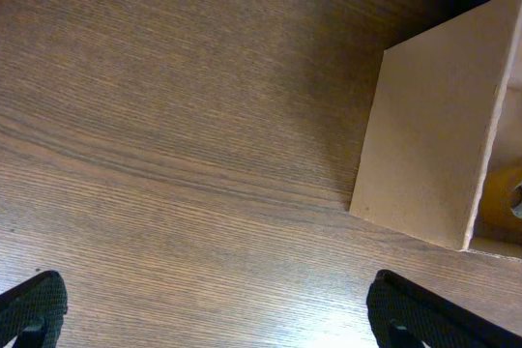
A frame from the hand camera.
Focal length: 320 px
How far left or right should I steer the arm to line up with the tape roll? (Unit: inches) 9.3 right
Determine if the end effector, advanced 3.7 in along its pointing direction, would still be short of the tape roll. Yes.
